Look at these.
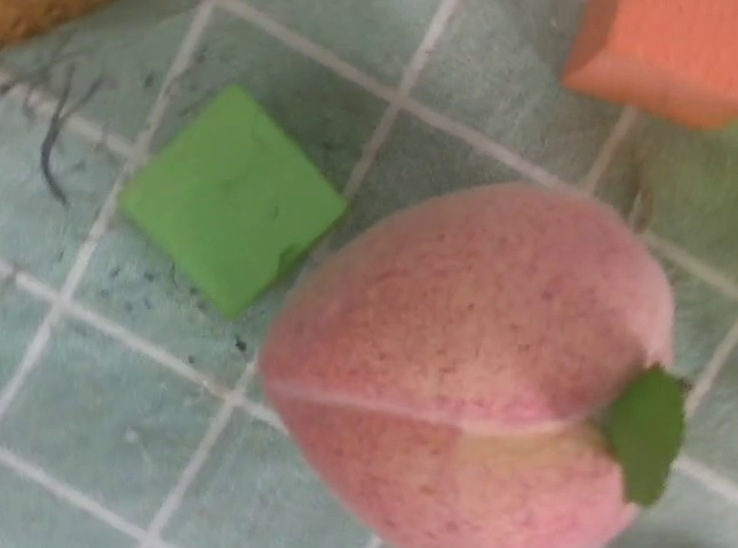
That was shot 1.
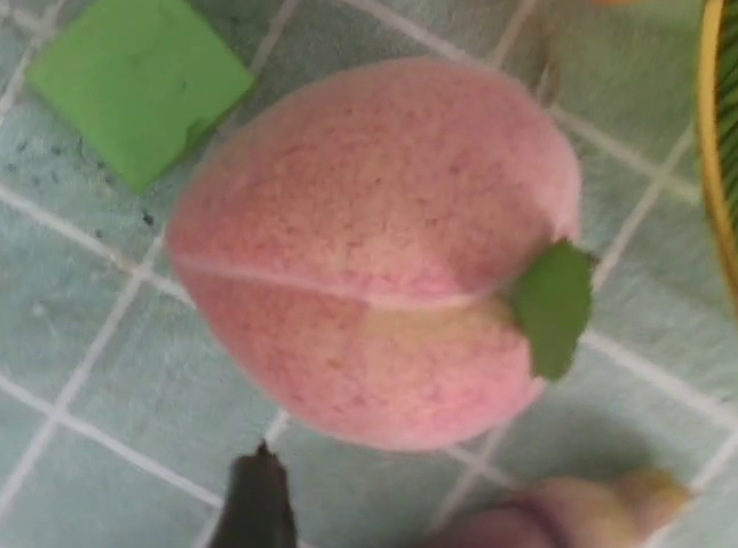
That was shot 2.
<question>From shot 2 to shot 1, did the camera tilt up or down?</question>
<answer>Up</answer>
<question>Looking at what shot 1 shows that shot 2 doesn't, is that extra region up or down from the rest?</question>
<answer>Up</answer>
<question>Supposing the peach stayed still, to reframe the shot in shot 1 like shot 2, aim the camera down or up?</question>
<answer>Down</answer>
